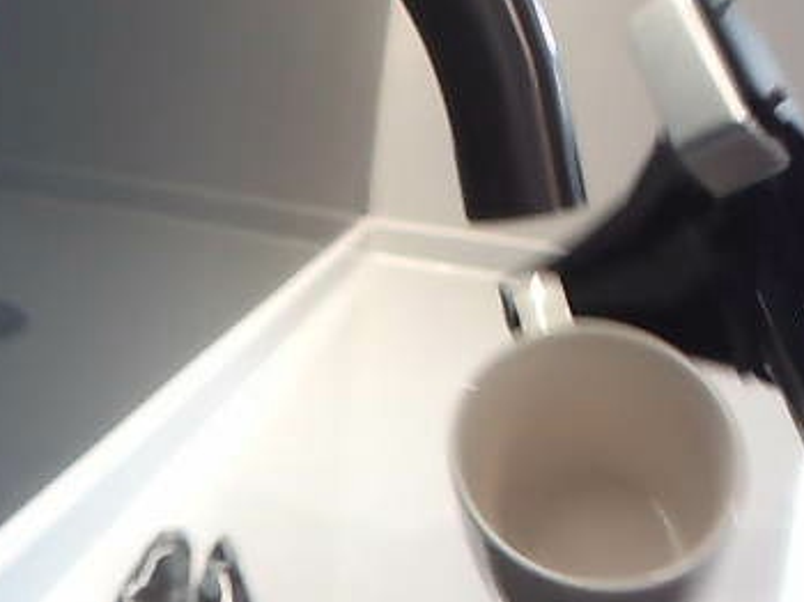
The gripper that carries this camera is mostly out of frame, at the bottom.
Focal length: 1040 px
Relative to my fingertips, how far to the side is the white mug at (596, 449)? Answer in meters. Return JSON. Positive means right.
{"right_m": 0.107}
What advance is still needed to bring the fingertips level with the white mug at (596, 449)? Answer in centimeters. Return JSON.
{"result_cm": 19.5}
